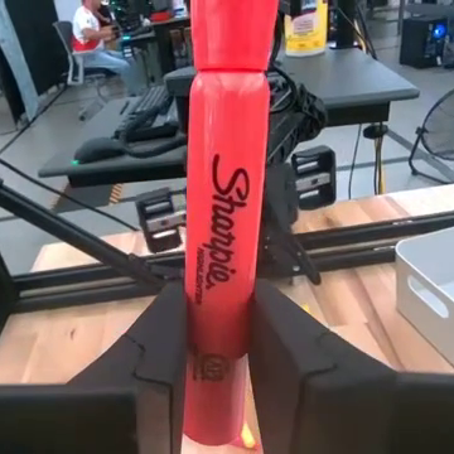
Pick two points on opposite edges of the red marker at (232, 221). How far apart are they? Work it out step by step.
Actual span: about 1.5 cm
Edges: (187, 221), (258, 222)
Apparent span = sqrt((258 - 187)^2 + (222 - 221)^2) = 71 px
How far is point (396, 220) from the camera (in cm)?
61.6
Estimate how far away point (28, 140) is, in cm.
428.9
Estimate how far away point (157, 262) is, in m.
0.616
